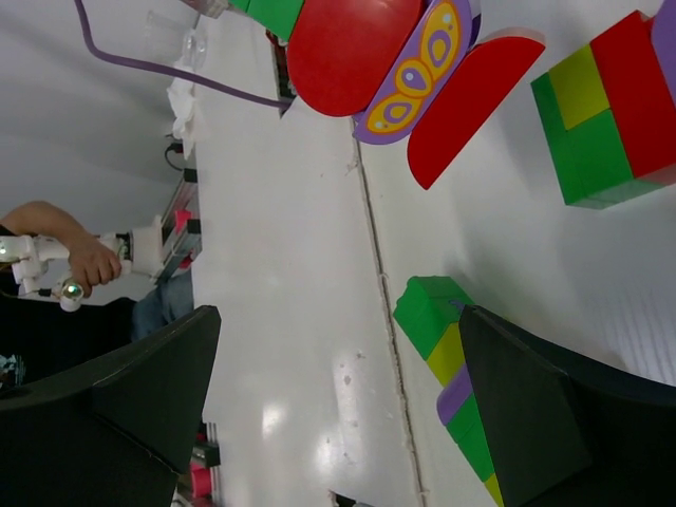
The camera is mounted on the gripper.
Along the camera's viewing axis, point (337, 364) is 38.8cm out.
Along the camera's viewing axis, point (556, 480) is 8.5cm out.
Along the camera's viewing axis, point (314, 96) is 16.0cm out.
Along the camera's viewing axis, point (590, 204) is 18.9cm out.
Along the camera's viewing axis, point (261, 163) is 54.4cm out.
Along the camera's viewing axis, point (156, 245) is 101.7cm out.
